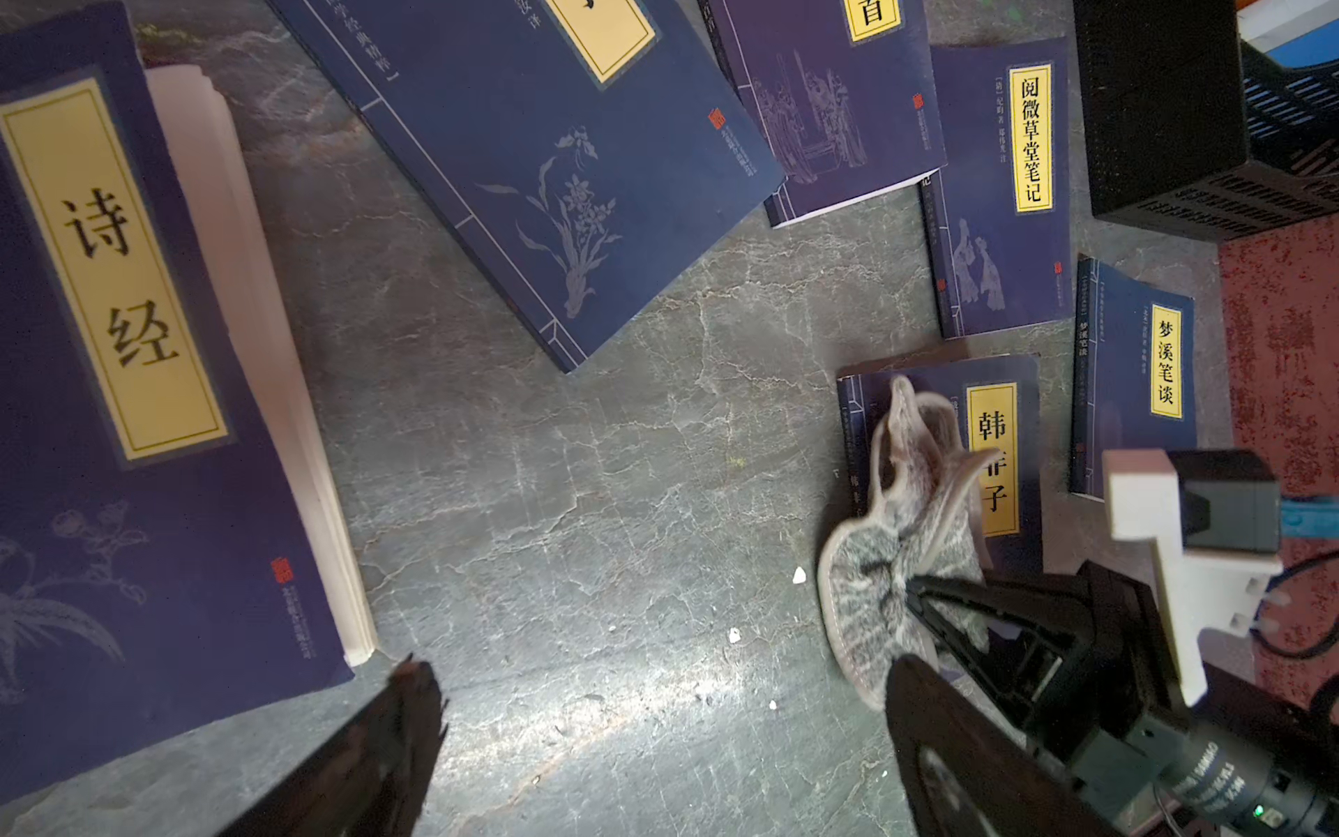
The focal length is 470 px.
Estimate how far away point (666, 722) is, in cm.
22.3
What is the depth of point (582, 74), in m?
0.20
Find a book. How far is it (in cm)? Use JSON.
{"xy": [560, 117], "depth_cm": 20.0}
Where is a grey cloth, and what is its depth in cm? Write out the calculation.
Pixel: (918, 533)
Endpoints: (853, 684), (958, 429)
Size in pixels = √((958 − 853)² + (684 − 429)²) = 276 px
Actual size ≈ 14.5 cm
Depth = focal length × actual size / size in pixels = 470 × 14.5 / 276 = 24.7 cm
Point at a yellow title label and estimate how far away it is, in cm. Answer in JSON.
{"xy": [1029, 79], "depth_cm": 33.4}
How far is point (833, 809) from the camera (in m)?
0.26
